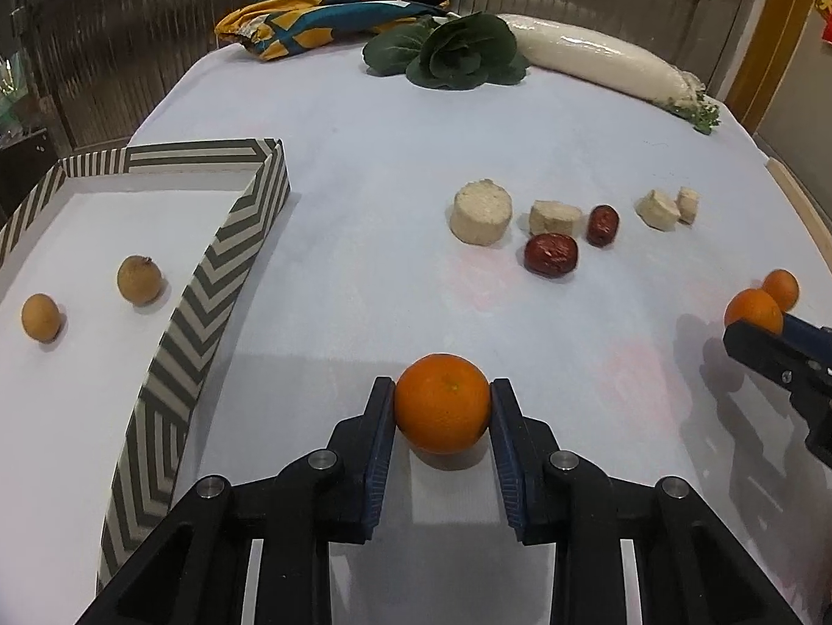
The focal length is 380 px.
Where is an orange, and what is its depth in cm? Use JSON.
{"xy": [442, 410], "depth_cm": 10.4}
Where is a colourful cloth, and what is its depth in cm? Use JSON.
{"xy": [330, 13], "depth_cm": 32.7}
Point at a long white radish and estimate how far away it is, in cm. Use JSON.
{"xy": [603, 61], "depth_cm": 35.4}
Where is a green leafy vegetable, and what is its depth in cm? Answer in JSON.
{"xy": [456, 52], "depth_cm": 31.7}
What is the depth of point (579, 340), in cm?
16.5
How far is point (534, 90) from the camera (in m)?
0.334
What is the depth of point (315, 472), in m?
0.073
